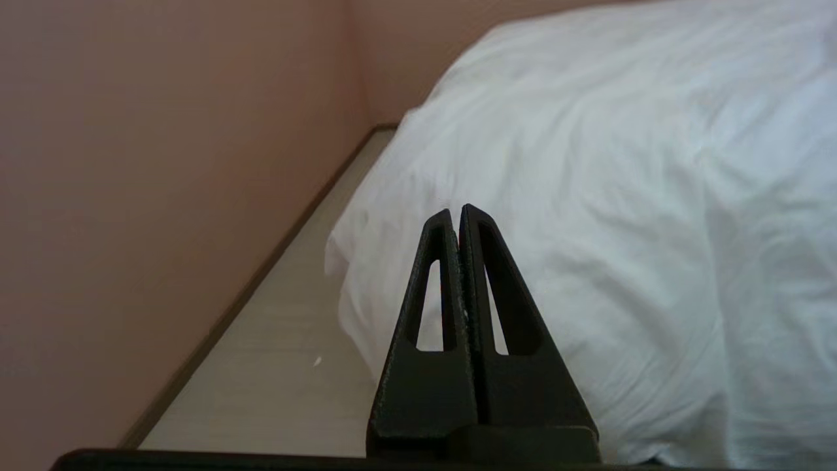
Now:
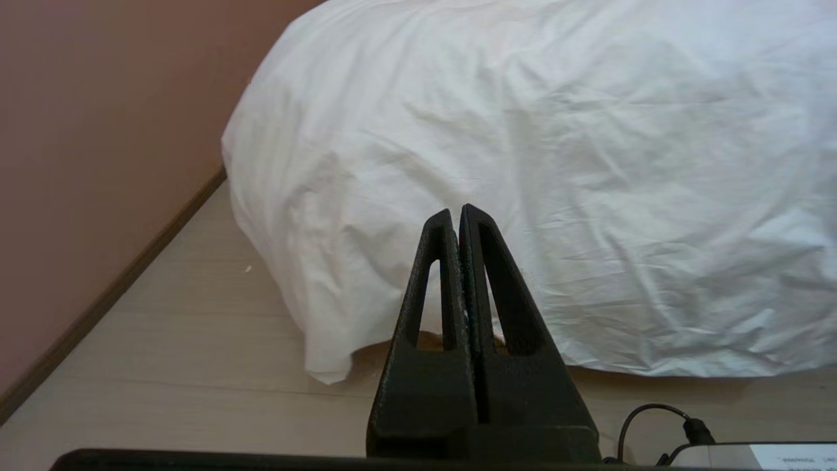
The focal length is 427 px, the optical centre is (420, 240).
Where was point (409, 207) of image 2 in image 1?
[595, 323]
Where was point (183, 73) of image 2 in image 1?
[245, 154]
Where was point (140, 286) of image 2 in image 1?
[198, 380]
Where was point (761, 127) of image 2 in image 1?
out of view
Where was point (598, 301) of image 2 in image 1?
[819, 433]
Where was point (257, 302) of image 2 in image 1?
[332, 400]
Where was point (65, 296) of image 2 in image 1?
[125, 396]
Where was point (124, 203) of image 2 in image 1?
[187, 289]
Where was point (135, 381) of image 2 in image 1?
out of view
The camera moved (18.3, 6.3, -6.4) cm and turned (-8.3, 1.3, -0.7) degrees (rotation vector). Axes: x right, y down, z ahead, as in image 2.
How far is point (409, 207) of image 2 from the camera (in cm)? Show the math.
In image 1: (595, 323)
Lens distortion: small
Corrected for the turn = (595, 323) rotated by (8.3, -1.3, 0.7) degrees = (580, 262)
Shift in x = 580 - 409 = 171 px
Pixels from centre = 580 - 420 = 160 px
Depth = (focal length * move right - pixels from centre * move ahead) / shift = (427 * 18.3 - 160 * (-6.4)) / 171 = (7814.1 - (-1024)) / 171 = 8838.1 / 171 = 51.7 cm
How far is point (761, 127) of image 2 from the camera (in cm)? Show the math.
In image 1: out of view, so can't triangulate
Depth ~ 45.5 cm
